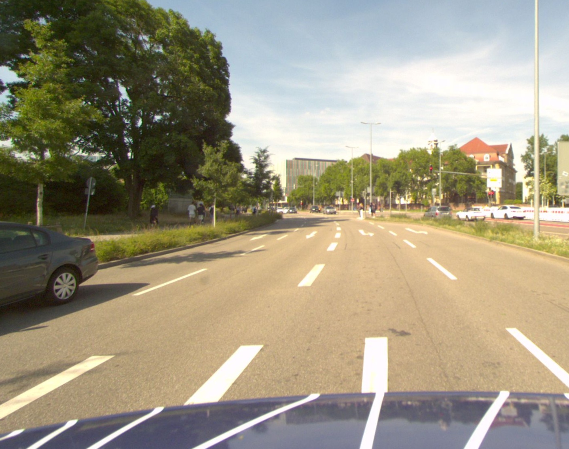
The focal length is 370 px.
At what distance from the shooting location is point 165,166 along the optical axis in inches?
1196

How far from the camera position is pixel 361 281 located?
316 inches

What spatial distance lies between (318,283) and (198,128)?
970 inches

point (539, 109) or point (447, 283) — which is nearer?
point (447, 283)

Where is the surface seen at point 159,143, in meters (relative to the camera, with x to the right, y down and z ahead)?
(-8.20, -5.75, 28.84)

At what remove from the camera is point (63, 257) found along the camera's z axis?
7.54m

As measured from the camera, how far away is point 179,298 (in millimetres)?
7959

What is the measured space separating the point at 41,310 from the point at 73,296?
575 mm

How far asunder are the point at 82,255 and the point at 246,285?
9.76 feet

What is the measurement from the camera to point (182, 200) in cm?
4850

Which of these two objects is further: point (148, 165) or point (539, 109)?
point (148, 165)

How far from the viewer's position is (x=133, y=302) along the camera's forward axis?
7.86 meters

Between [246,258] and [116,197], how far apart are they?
1249 inches

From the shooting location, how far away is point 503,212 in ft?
105

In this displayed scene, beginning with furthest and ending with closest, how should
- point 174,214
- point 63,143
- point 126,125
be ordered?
point 174,214 → point 126,125 → point 63,143

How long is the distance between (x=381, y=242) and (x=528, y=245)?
6.60m

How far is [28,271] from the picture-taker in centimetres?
684

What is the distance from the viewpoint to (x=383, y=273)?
880 centimetres

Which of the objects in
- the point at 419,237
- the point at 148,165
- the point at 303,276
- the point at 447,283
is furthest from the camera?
the point at 148,165

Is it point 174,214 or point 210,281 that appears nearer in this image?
point 210,281

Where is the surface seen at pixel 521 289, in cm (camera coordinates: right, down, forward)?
(446, 125, 612)

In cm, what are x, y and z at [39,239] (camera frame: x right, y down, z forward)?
(-374, 23, 722)

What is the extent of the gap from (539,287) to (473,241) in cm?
873
